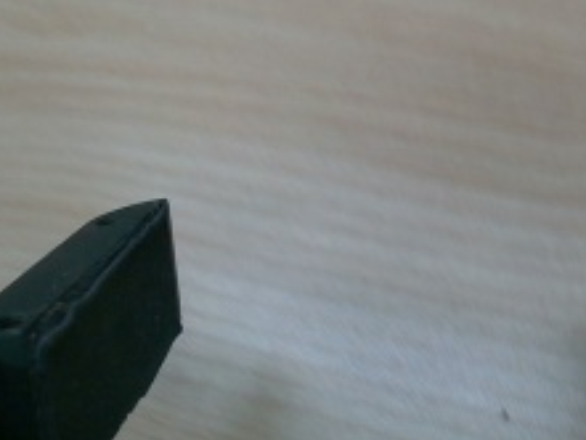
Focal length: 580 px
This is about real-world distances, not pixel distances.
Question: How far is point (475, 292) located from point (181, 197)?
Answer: 2.9 in

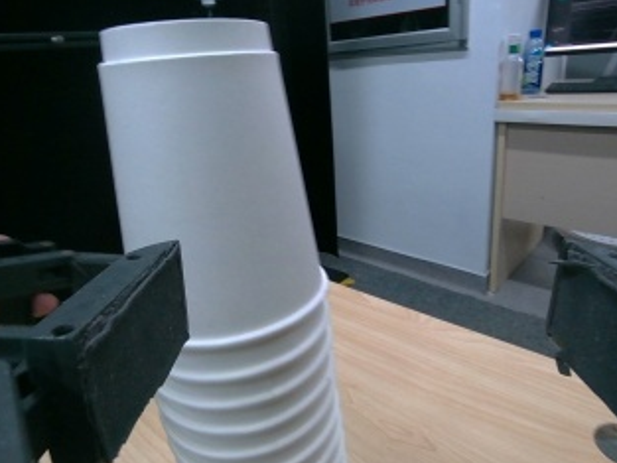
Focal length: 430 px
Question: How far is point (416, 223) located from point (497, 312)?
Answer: 19.0 in

